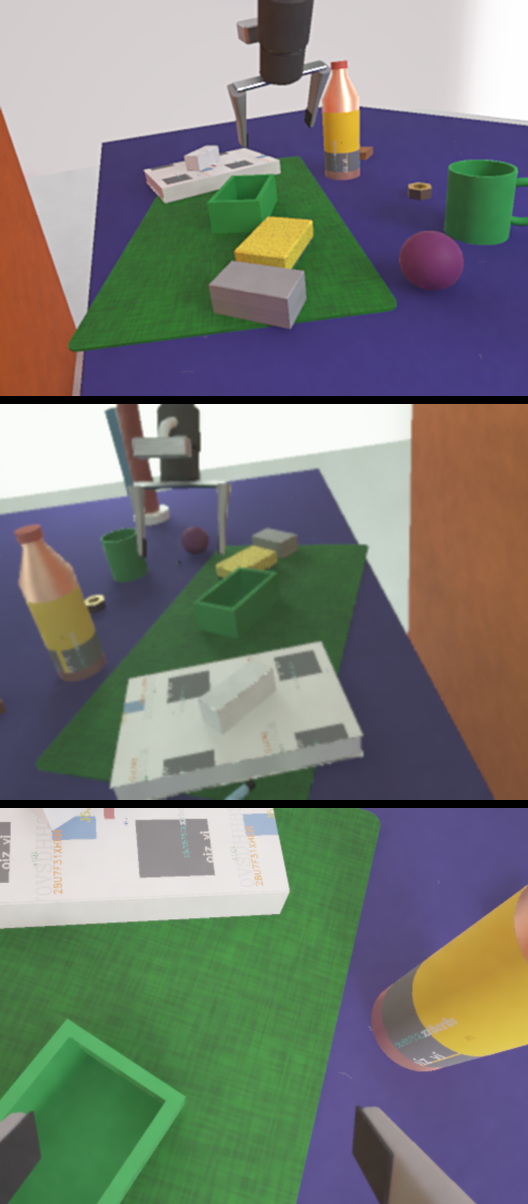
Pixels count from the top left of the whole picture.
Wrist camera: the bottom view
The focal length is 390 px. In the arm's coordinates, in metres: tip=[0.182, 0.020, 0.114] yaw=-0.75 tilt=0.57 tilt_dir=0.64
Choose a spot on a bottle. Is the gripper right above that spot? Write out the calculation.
Bottle: pixel (483, 984)
Where the gripper would land: (188, 1135)
Error right in the picture ≈ 0.131 m
Error up in the picture ≈ 0.062 m
Picture right, in the arm's axes = (cos(yaw), sin(yaw)) = (cos(-0.75), sin(-0.75)) = (0.732, -0.682)
Picture up, in the arm's axes = (-sin(yaw), cos(yaw)) = (0.682, 0.732)
Move = error right × picture right + error up × picture up = 0.131 × (0.732, -0.682) + 0.062 × (0.682, 0.732) = (0.138, -0.044) m
Target = tip + move = (0.182, 0.020) + (0.138, -0.044) = (0.320, -0.024) m
Distance to move = √(0.138² + (-0.044)²) = 0.145 m
Lined up (within 0.02 m)? 0.145 ≥ 0.02, so no
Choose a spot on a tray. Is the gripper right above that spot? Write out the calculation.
Tray: pixel (74, 1153)
Where the gripper would land: (188, 1135)
Error right in the picture ≈ -0.065 m
Error up in the picture ≈ -0.009 m
Picture right, in the arm's axes = (cos(yaw), sin(yaw)) = (cos(-0.75), sin(-0.75)) = (0.732, -0.682)
Picture up, in the arm's axes = (-sin(yaw), cos(yaw)) = (0.682, 0.732)
Move = error right × picture right + error up × picture up = -0.065 × (0.732, -0.682) + (-0.009) × (0.682, 0.732) = (-0.054, 0.038) m
Target = tip + move = (0.182, 0.020) + (-0.054, 0.038) = (0.128, 0.058) m
Distance to move = √((-0.054)² + 0.038²) = 0.066 m
Lined up (within 0.02 m)? 0.066 ≥ 0.02, so no
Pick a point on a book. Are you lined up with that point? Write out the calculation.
Book: pixel (93, 858)
Where the gripper would land: (188, 1135)
Error right in the picture ≈ -0.064 m
Error up in the picture ≈ 0.176 m
Picture right, in the arm's axes = (cos(yaw), sin(yaw)) = (cos(-0.75), sin(-0.75)) = (0.732, -0.682)
Picture up, in the arm's axes = (-sin(yaw), cos(yaw)) = (0.682, 0.732)
Move = error right × picture right + error up × picture up = -0.064 × (0.732, -0.682) + 0.176 × (0.682, 0.732) = (0.073, 0.172) m
Target = tip + move = (0.182, 0.020) + (0.073, 0.172) = (0.255, 0.192) m
Distance to move = √(0.073² + 0.172²) = 0.187 m
Lined up (within 0.02 m)? 0.187 ≥ 0.02, so no
